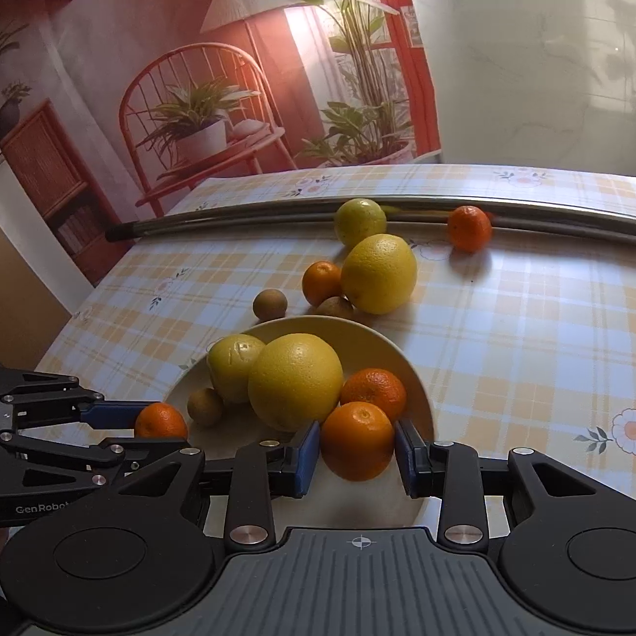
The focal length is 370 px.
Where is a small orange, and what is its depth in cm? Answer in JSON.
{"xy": [355, 436], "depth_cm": 13.5}
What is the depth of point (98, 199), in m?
0.78
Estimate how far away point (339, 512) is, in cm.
18.9
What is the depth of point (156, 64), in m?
0.62
